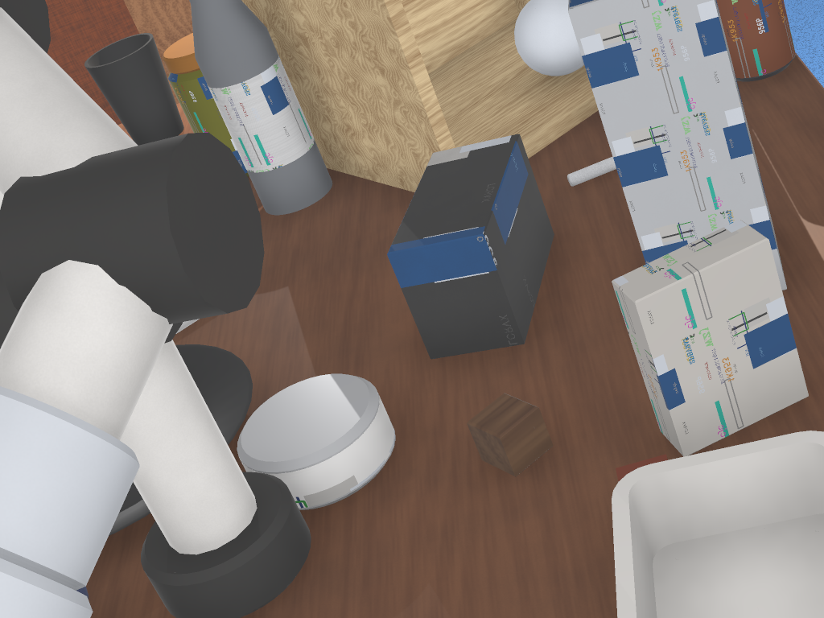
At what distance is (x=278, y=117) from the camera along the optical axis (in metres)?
1.057

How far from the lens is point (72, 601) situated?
17.05 inches

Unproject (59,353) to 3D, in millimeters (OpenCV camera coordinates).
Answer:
(-116, 15, 448)

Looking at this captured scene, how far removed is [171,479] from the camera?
66.2 centimetres

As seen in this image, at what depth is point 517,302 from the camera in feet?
2.657

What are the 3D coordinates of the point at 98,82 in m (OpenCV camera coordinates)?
(-0.301, -0.218, 1.313)

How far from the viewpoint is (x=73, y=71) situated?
3219 mm

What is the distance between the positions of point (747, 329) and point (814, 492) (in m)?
0.090

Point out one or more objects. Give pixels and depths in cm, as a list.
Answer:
- ball (547, 38): 106.1 cm
- box (473, 248): 77.9 cm

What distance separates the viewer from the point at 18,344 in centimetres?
45.4

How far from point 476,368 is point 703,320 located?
19.4cm

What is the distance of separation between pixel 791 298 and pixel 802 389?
9.3 centimetres

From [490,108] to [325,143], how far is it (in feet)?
0.454

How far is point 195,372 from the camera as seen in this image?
2.933 feet

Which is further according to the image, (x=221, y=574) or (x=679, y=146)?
(x=679, y=146)

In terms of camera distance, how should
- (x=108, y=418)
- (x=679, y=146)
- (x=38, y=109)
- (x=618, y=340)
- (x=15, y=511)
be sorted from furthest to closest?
(x=618, y=340), (x=679, y=146), (x=38, y=109), (x=108, y=418), (x=15, y=511)

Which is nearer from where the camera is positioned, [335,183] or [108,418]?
[108,418]

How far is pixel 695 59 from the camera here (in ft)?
2.284
